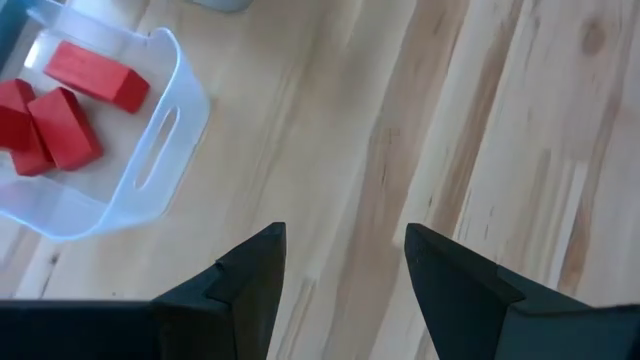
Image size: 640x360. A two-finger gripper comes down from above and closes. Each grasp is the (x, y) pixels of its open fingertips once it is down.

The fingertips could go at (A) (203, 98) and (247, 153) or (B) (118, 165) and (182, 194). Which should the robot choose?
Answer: B

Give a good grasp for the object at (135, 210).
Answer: [[132, 143], [192, 174]]

